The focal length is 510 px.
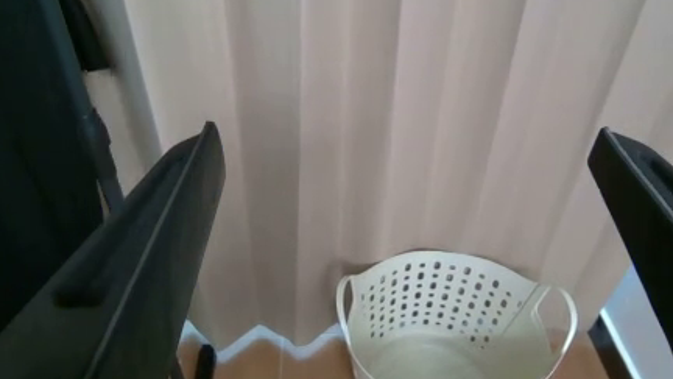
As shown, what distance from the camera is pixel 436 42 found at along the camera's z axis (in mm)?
763

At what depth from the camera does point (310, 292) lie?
3.944 feet

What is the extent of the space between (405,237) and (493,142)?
12.23 inches

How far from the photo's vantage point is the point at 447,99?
0.840 m

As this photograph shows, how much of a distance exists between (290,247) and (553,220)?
0.566 meters

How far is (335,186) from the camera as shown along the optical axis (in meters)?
0.982

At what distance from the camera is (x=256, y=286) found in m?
1.258

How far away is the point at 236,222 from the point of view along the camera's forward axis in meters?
1.087

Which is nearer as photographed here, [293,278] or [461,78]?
[461,78]

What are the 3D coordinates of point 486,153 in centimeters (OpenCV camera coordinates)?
(28.1, -6.7, 92.3)

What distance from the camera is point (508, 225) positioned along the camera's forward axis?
107.2 cm

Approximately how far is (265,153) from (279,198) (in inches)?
4.24

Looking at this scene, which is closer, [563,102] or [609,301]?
[563,102]

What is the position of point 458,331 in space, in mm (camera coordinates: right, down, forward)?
(315, 365, 1290)

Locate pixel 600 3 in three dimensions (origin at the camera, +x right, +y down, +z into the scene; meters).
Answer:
(0.393, -0.276, 0.711)

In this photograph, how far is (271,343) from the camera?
4.486 feet

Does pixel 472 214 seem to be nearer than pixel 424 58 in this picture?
No

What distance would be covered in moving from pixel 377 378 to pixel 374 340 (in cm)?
9.0

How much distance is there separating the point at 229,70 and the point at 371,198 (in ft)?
1.211

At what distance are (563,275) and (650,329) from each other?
0.220 m

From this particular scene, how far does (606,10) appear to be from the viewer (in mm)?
717
